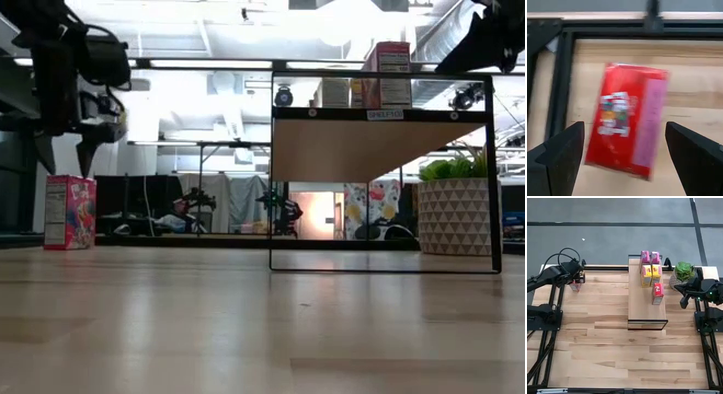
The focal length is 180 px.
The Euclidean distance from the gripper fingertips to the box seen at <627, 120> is 0.7 inches.
